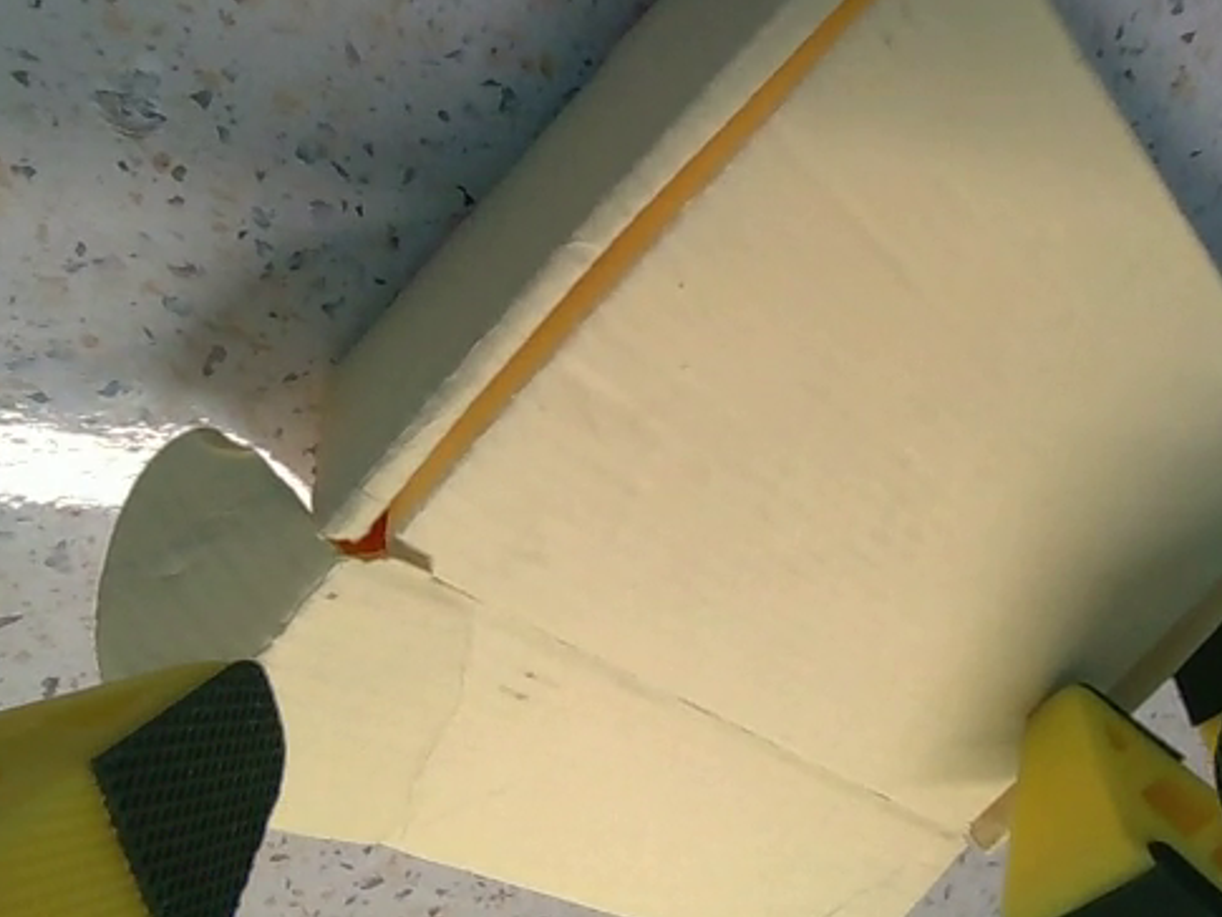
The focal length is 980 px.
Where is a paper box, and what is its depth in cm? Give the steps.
Position in the image: (830, 409)
Opposite edges: (377, 840), (1124, 127)
Size in the image = sqrt((1124 - 377)^2 + (840 - 127)^2) = 1033 px
True size ≈ 13.9 cm
Distance = focal length * true size / size in the image = 980 * 13.9 / 1033 = 13.2 cm
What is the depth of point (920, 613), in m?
0.157
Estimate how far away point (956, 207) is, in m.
0.125
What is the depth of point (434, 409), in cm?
11.3
